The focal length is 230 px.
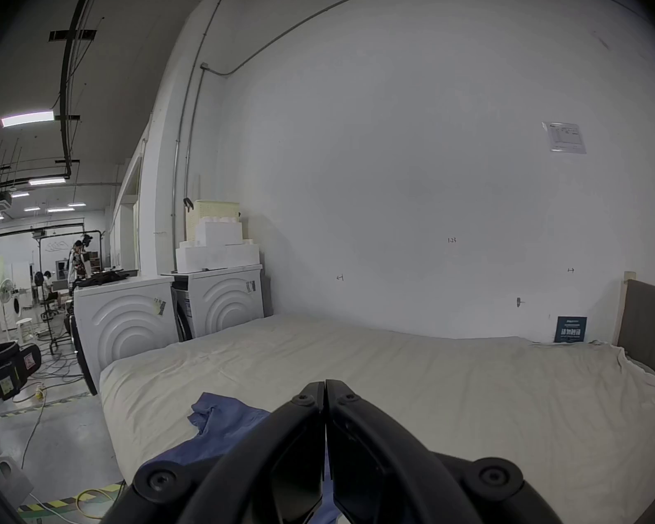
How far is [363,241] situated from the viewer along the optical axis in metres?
1.286

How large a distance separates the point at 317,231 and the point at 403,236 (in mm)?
554

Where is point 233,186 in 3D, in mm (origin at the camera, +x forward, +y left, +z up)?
(1997, 864, 711)

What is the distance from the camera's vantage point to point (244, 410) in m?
0.508

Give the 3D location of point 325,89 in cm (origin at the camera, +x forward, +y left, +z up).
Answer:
(135.4, 1.5, 120.3)

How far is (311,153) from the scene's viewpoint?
1.458 metres

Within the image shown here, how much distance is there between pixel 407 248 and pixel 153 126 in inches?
119.21

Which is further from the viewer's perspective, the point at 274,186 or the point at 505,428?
the point at 274,186

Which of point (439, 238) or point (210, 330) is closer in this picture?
point (439, 238)

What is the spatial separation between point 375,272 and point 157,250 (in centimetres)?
181.1

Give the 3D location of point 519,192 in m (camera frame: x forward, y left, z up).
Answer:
(0.799, -0.862, 0.336)

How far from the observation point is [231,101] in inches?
80.45

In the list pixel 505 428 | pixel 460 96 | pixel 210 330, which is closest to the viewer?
pixel 505 428

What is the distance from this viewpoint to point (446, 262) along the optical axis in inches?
40.50

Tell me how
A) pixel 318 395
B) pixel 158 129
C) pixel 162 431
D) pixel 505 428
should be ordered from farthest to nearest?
pixel 158 129, pixel 162 431, pixel 505 428, pixel 318 395

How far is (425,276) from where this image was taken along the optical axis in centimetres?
109.3

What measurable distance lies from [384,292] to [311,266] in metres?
0.521

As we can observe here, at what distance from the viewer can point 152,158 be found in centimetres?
182.7

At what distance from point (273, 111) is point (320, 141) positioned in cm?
65.4

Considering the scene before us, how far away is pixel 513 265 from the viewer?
83.9cm

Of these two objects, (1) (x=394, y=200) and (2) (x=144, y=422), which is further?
(1) (x=394, y=200)

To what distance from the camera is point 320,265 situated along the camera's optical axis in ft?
4.802

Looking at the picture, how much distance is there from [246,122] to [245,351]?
6.465 feet
